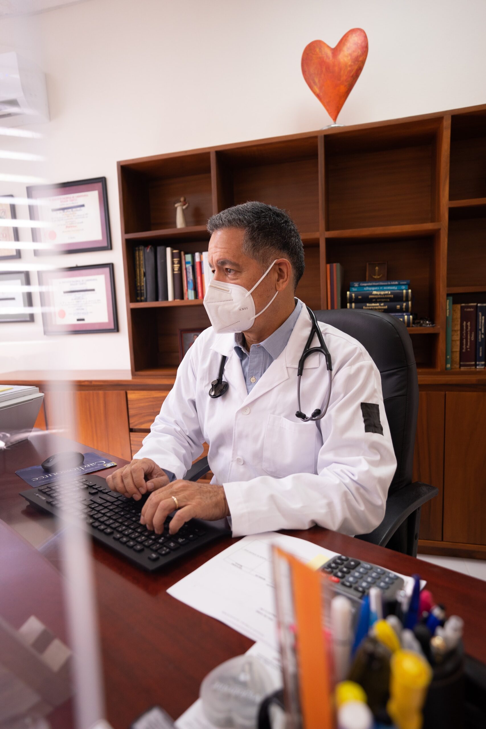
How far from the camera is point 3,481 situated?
42.9 inches

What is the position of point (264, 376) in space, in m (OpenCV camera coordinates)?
(0.06, 0.03, 1.18)

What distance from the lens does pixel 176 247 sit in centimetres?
254

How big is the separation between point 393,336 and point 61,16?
2.96 metres

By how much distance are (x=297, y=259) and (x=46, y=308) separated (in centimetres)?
219

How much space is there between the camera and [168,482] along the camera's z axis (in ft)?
3.46

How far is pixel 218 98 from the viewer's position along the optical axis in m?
2.44

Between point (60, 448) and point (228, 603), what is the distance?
914 millimetres

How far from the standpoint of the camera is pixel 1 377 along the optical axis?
2.62 metres

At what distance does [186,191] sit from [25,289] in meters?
1.33

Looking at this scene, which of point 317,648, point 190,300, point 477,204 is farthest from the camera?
point 190,300

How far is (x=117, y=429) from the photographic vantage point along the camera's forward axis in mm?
2271

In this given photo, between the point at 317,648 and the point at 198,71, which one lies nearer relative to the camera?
the point at 317,648

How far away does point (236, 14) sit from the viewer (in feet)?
7.70

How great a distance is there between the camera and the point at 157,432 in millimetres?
1378

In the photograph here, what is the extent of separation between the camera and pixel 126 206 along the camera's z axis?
2.31 metres

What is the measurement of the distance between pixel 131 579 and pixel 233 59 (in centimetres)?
266

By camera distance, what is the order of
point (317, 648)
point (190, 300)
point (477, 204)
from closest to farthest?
point (317, 648) → point (477, 204) → point (190, 300)

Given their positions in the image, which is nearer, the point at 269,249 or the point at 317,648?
the point at 317,648

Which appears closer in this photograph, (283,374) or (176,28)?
(283,374)

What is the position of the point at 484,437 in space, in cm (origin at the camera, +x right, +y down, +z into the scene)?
(103, 31, 184)

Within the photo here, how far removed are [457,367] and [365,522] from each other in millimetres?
1312

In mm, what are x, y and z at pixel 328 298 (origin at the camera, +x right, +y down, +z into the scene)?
(411, -316, 2074)
